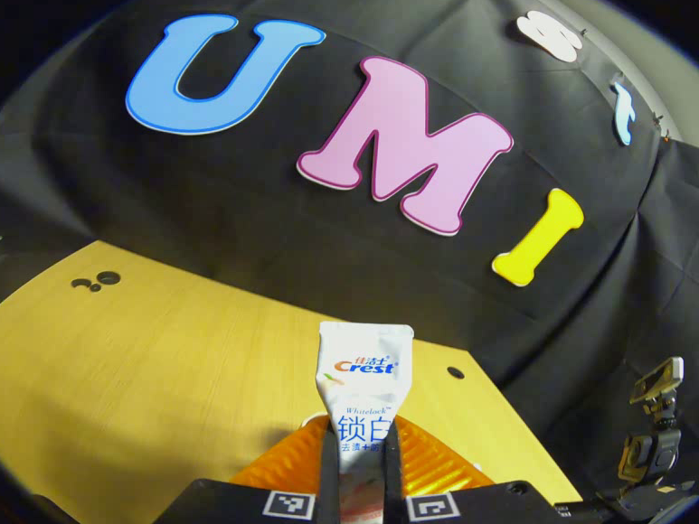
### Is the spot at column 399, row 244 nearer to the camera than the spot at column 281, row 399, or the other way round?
The spot at column 281, row 399.

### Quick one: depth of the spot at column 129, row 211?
0.483 m.

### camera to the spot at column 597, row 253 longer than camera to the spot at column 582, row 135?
Yes.

